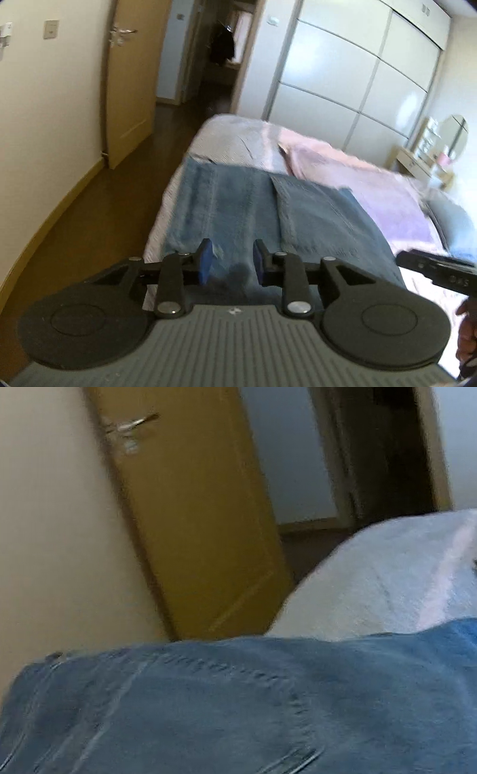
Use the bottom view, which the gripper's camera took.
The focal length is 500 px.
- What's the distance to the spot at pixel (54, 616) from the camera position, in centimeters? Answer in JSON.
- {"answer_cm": 133.6}
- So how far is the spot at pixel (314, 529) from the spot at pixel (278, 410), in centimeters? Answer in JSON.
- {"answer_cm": 76.8}
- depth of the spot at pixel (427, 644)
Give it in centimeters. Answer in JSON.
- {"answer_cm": 28.9}
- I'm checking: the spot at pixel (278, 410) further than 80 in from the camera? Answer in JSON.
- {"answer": true}
